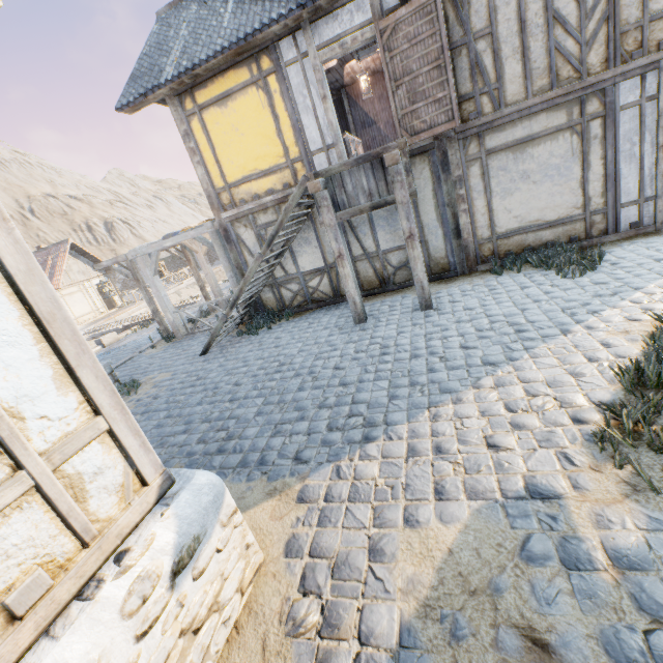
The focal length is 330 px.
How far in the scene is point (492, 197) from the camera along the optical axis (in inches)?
283

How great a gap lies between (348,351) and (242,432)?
2289mm

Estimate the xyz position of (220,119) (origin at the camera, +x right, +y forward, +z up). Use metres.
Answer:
(-2.62, 7.80, 4.98)

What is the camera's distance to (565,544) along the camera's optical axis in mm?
2148

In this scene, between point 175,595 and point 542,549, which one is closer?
point 175,595

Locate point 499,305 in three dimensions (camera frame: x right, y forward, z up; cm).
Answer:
(293, 577, 46)

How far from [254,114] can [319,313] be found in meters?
4.85

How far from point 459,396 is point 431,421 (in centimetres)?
51

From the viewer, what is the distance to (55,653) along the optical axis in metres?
1.49

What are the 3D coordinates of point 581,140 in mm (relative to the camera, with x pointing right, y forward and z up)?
(4858, 6438, 3712)

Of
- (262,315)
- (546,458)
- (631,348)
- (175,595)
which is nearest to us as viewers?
(175,595)

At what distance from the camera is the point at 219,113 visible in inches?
305

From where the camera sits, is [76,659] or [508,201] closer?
[76,659]

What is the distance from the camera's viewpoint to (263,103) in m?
7.45

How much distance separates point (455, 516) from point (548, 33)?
810 cm

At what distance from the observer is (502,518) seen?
242cm

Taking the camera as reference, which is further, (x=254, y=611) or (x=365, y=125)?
(x=365, y=125)

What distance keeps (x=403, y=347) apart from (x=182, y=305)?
48.3ft

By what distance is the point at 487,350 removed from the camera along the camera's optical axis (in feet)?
14.9

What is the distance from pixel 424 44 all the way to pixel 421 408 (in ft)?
21.8

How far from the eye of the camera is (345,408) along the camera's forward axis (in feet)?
14.2

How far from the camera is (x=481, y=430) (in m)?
3.26

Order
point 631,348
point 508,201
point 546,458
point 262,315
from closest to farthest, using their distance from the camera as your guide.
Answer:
point 546,458, point 631,348, point 508,201, point 262,315
